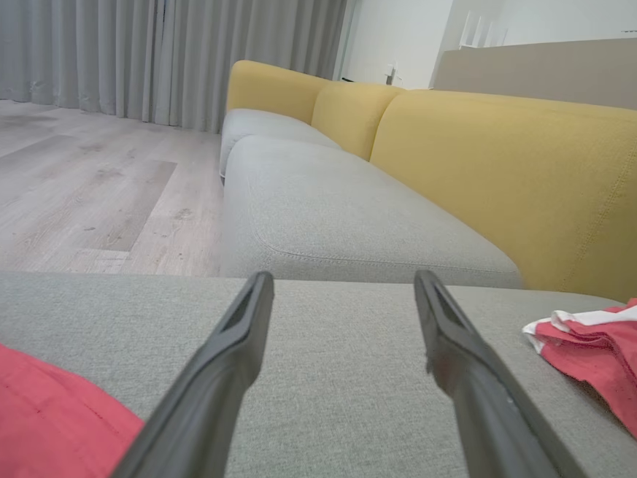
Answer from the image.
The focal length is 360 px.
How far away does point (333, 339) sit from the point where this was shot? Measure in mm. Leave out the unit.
282
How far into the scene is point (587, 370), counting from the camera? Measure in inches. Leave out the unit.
10.9
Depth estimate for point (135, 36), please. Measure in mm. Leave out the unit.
2958
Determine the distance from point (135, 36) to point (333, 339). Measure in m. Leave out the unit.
3.495
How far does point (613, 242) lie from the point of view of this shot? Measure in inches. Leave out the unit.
24.7
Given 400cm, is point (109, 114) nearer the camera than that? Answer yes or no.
yes
